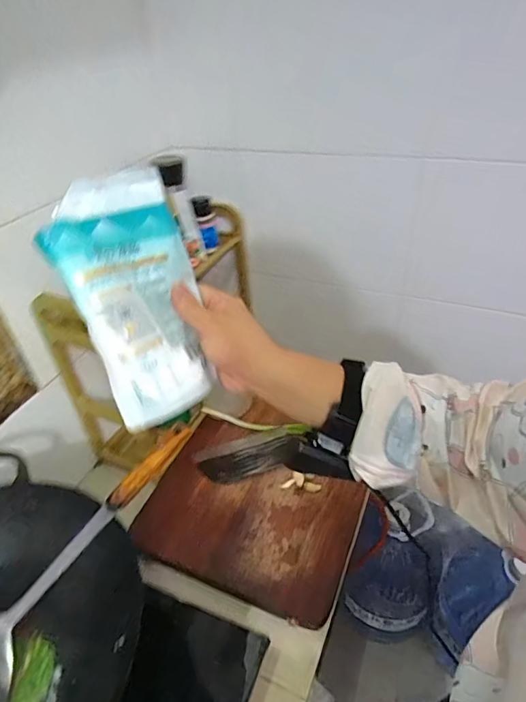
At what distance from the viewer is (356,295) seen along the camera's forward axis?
0.888 meters

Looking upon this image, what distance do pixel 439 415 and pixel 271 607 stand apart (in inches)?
16.85

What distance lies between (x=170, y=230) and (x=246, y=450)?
0.531 metres

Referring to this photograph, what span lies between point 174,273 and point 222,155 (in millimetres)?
481

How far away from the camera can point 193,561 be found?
2.236 feet

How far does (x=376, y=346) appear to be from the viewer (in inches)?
37.32

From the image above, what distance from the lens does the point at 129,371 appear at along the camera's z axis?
343mm

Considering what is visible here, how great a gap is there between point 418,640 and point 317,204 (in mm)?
1141

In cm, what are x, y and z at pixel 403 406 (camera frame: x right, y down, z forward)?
(11.8, 4.7, 36.4)

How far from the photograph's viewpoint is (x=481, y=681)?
1.257ft

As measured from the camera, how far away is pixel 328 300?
0.921 meters

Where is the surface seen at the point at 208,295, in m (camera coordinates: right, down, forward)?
(-0.051, -0.052, 0.403)

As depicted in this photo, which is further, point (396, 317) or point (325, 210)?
point (396, 317)

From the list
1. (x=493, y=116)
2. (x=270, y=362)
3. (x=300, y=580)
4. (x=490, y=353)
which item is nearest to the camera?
(x=270, y=362)

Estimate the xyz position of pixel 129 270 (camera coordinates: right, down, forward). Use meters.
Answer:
(-0.111, -0.067, 0.358)

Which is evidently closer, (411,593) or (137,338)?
(137,338)

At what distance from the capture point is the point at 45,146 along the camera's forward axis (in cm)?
90.2

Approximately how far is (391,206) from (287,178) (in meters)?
0.179

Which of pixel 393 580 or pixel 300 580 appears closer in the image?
pixel 300 580

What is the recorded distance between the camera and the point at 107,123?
880 mm

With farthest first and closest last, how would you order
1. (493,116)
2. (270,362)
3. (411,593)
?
1. (411,593)
2. (493,116)
3. (270,362)

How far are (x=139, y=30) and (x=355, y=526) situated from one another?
916 mm

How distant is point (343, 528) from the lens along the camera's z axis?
68.6cm
